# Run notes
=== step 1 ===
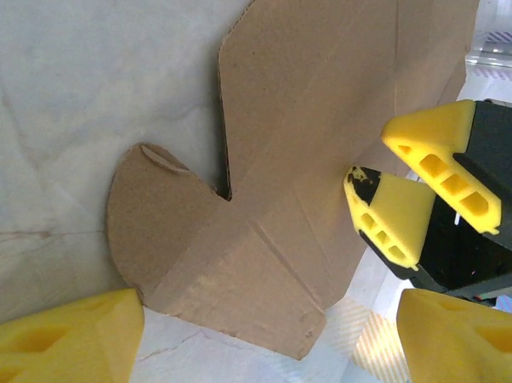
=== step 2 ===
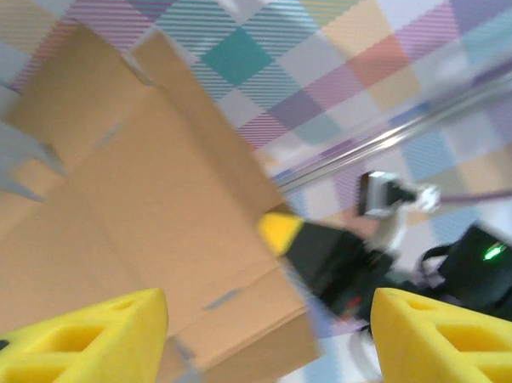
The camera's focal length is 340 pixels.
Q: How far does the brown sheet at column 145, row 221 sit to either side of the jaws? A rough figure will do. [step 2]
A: 11cm left
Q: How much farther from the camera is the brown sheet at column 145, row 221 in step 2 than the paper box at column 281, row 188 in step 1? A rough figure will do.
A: 16cm
